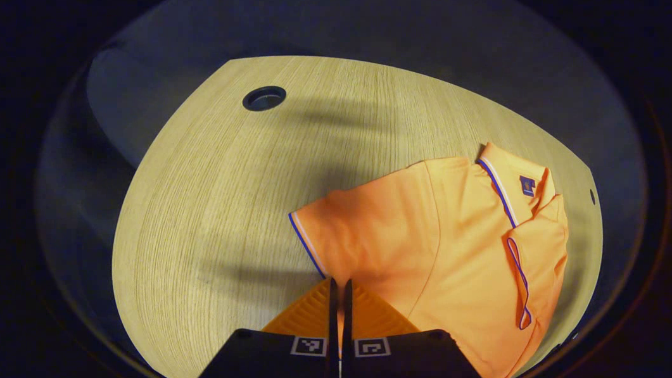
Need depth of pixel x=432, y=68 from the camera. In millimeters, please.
263 mm.
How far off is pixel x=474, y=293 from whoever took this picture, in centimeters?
It's 13.1 cm away.
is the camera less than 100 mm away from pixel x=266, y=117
no
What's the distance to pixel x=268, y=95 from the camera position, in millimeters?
Approximately 227 mm.
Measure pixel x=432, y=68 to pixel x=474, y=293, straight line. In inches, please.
Looks like 14.8 in.
